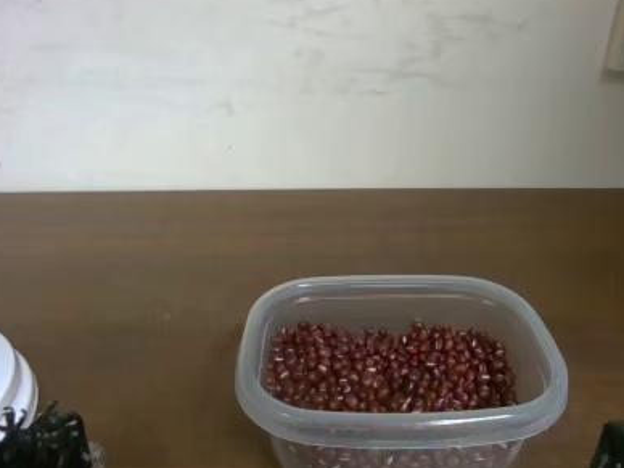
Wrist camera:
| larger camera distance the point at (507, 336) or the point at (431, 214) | The point at (431, 214). |
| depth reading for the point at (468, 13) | 0.540 m. |
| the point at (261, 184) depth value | 0.627 m. |
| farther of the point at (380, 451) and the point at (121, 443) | The point at (121, 443). |
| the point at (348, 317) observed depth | 0.317 m. |
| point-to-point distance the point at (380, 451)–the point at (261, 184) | 0.429 m. |
